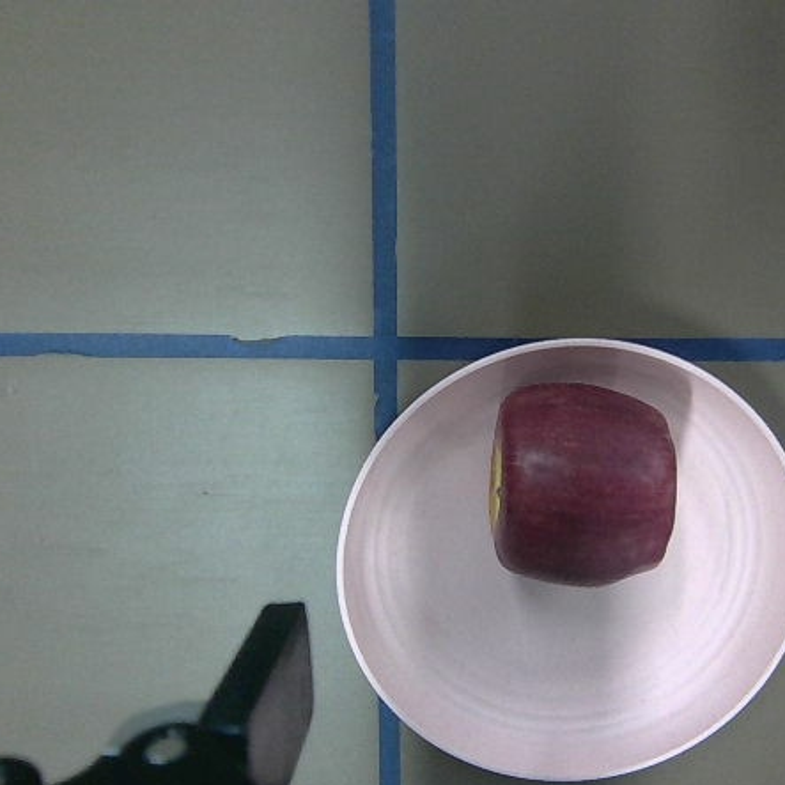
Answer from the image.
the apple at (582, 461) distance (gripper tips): 0.127 m.
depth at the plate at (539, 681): 0.381 m.
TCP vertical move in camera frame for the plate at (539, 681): Down.
